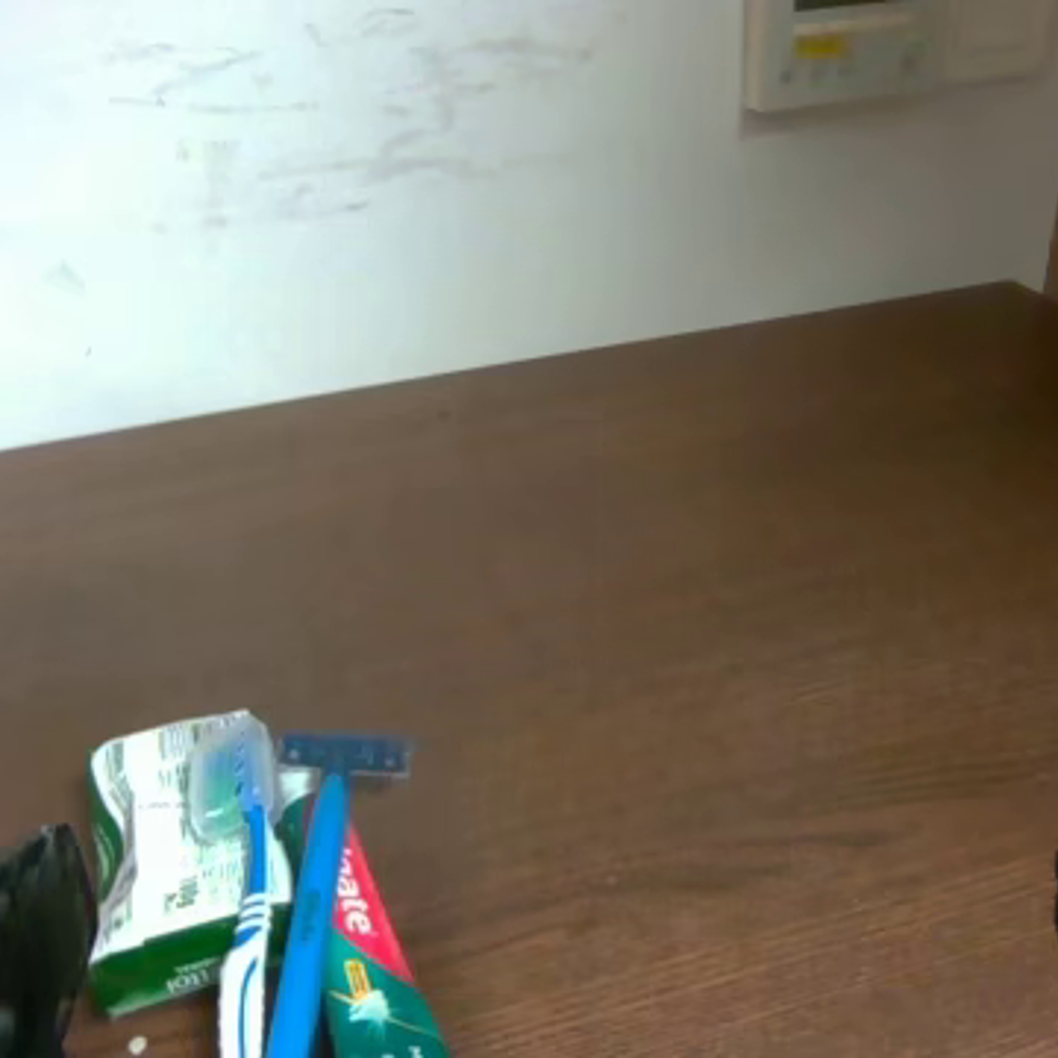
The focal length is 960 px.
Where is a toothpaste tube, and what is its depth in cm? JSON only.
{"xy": [374, 1009], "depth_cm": 24.4}
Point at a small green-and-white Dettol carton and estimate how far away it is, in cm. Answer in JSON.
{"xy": [166, 877], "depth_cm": 26.7}
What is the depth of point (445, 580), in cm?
43.4
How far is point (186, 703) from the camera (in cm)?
37.3
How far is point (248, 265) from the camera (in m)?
0.561
